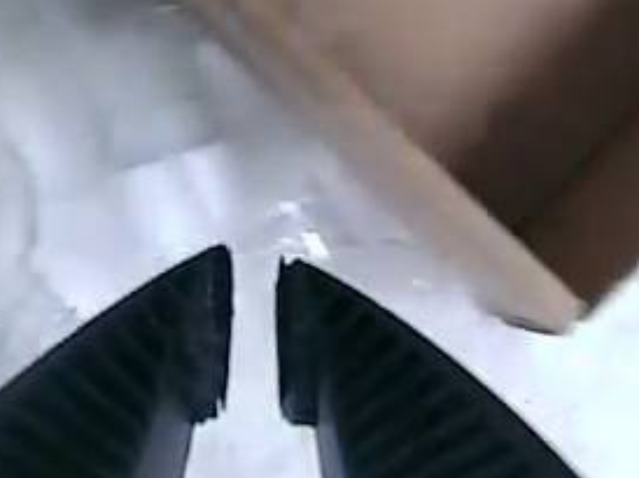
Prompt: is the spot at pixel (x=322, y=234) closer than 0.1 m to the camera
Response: No

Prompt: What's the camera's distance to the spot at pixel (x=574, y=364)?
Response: 20.7 cm

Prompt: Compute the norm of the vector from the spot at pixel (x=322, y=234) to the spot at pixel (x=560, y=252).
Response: 4.5 cm

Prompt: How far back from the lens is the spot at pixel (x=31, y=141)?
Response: 19.8 cm

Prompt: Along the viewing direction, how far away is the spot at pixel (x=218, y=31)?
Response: 19.1 cm

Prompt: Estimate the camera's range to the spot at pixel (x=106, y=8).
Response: 19.9 cm

